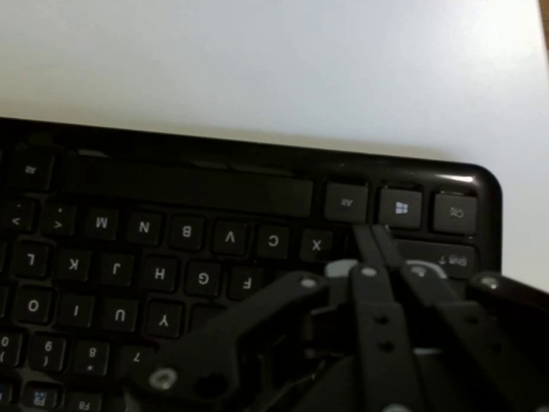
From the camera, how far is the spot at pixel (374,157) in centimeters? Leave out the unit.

19

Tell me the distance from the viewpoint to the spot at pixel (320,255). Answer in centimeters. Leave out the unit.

19

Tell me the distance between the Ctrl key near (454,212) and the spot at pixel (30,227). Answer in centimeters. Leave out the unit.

18

